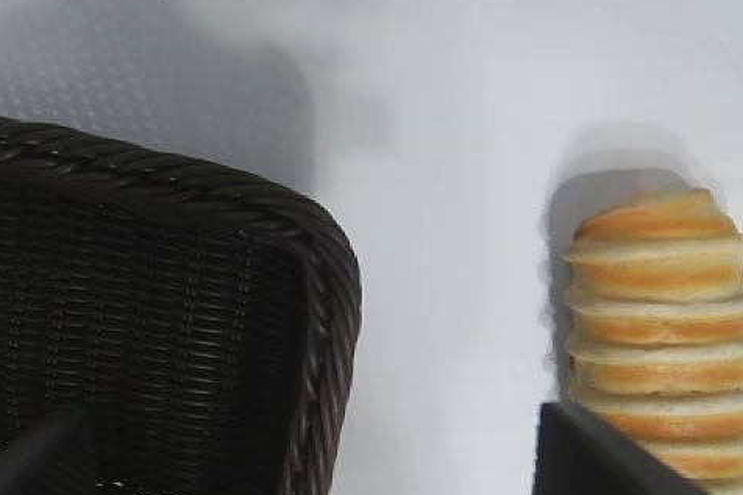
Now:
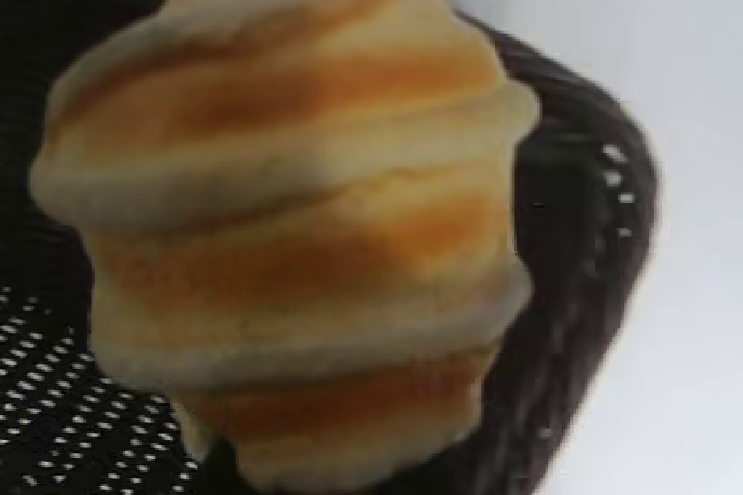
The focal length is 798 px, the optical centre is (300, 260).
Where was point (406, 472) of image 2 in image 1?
on the gripper
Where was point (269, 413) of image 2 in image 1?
moved
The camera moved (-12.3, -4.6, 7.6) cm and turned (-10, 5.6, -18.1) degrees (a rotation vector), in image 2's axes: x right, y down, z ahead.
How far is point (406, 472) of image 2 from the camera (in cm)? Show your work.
Match in image 1: it moves with the camera, so can't triangulate
Depth ≈ 9.5 cm
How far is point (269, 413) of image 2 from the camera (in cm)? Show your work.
Match in image 1: it moved, so can't triangulate
Depth ≈ 9.3 cm
